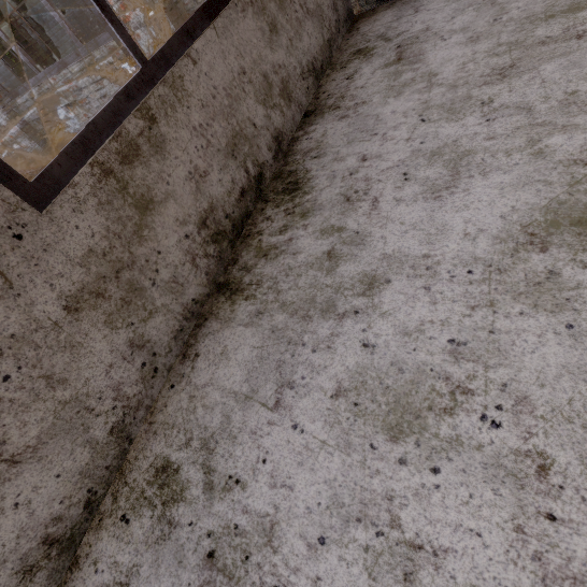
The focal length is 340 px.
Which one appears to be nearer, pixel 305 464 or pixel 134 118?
pixel 305 464

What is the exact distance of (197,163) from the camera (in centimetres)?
166

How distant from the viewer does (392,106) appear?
6.57 feet

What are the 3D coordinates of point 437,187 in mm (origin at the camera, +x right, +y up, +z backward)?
(641, 475, -1520)

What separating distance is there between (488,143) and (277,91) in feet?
4.33

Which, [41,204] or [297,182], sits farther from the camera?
[297,182]

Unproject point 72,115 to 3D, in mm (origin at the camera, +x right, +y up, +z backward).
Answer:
(-3678, 2973, -5566)

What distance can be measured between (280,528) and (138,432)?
771 millimetres

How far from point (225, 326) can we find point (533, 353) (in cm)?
119

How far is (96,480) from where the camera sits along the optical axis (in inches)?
53.7

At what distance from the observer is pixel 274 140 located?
2167mm

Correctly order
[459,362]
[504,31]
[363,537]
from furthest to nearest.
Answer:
[504,31] > [459,362] > [363,537]

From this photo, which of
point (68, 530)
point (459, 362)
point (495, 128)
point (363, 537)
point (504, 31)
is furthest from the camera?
point (504, 31)

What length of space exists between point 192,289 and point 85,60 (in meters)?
4.81

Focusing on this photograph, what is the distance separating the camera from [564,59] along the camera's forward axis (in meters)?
1.60

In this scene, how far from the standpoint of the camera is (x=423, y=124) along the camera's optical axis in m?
1.80

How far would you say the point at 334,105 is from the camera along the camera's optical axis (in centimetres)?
231

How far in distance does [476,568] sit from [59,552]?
1371 millimetres

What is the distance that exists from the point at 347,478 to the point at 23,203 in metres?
1.33

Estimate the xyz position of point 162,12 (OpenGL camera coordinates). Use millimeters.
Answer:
(-1341, 2894, -3393)

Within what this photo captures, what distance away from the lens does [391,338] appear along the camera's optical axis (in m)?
1.23

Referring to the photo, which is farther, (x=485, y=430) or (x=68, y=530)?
(x=68, y=530)

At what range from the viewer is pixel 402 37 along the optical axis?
2428mm
